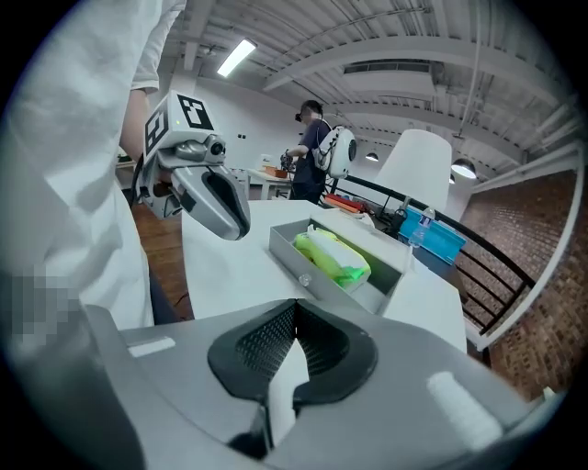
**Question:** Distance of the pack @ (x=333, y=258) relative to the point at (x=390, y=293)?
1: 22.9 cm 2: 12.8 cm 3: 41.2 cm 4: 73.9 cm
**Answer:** 2

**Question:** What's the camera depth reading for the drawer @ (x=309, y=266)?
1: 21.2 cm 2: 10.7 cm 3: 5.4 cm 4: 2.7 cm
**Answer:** 1

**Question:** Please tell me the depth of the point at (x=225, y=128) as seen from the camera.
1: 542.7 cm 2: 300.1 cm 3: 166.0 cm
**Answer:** 2

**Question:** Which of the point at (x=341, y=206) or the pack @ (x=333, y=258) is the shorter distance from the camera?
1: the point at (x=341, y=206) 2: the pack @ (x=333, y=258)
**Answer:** 2

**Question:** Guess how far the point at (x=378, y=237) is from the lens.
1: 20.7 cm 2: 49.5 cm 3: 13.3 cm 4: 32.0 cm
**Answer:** 4

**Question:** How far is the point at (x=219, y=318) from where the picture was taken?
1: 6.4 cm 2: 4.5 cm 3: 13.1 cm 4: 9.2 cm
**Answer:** 1

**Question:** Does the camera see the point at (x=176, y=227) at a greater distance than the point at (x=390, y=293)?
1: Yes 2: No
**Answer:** 1

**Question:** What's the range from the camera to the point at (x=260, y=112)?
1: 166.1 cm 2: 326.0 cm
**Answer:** 2

